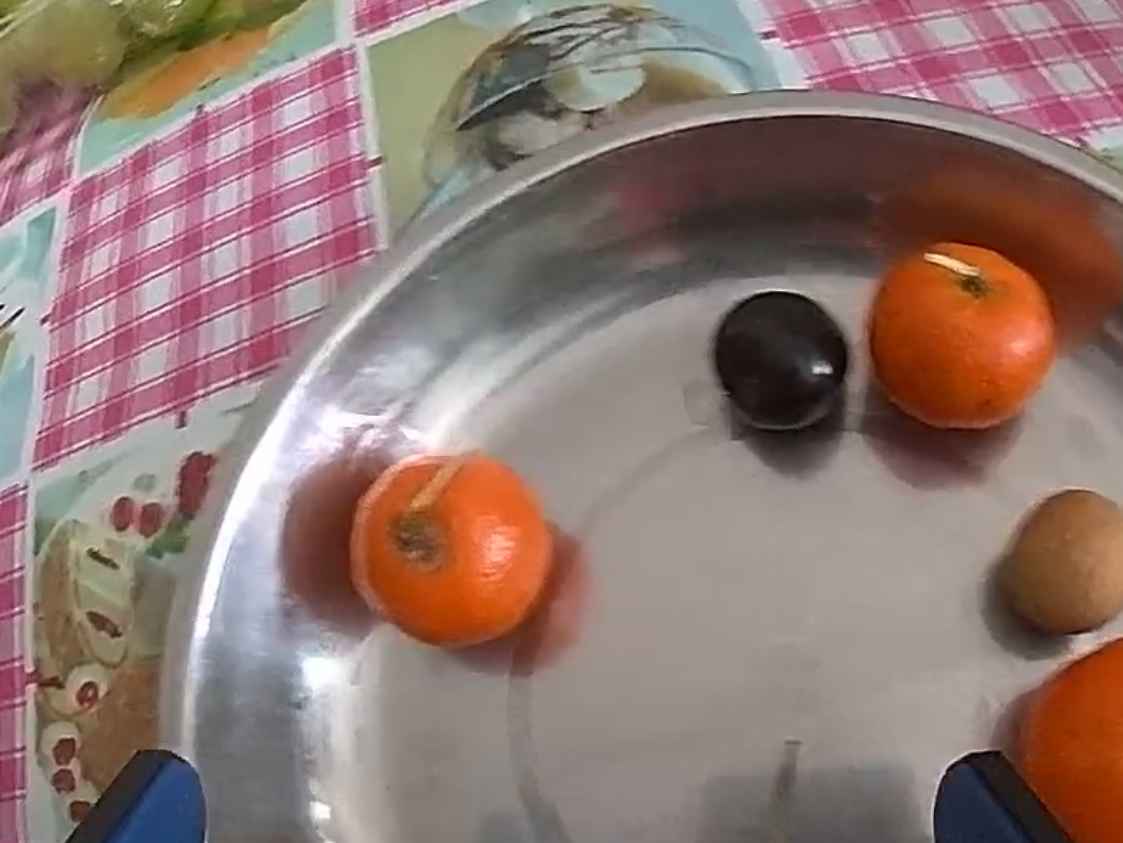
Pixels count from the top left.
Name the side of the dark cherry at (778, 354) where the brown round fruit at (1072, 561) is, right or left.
right
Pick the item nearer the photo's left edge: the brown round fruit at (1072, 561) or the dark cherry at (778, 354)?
the dark cherry
